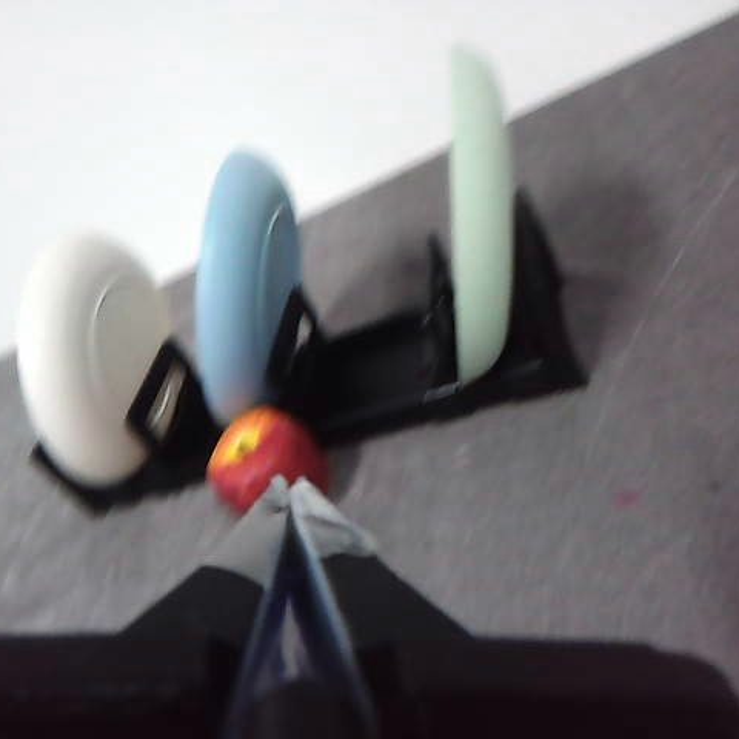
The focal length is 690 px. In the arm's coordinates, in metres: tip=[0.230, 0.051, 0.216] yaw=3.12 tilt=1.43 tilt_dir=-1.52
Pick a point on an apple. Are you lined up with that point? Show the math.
Apple: pixel (262, 456)
Going straight down, the gripper lands: below the image
Gap right in the image ≈ -0.089 m
Gap up in the image ≈ 0.223 m
Image right, in the arm's axes = (cos(yaw), sin(yaw)) = (cos(3.12), sin(3.12)) = (-1.000, 0.022)
Image up, in the arm's axes = (-sin(yaw), cos(yaw)) = (-0.022, -1.000)
Move = gap right * image right + gap up * image up = -0.089 * (-1.000, 0.022) + 0.223 * (-0.022, -1.000) = (0.084, -0.225) m
Target = tip + move = (0.230, 0.051) + (0.084, -0.225) = (0.314, -0.174) m
Length of the move = sqrt(0.084^2 + (-0.225)^2) = 0.240 m
Lined up (within 0.02 m)? 0.240 >= 0.02, so no
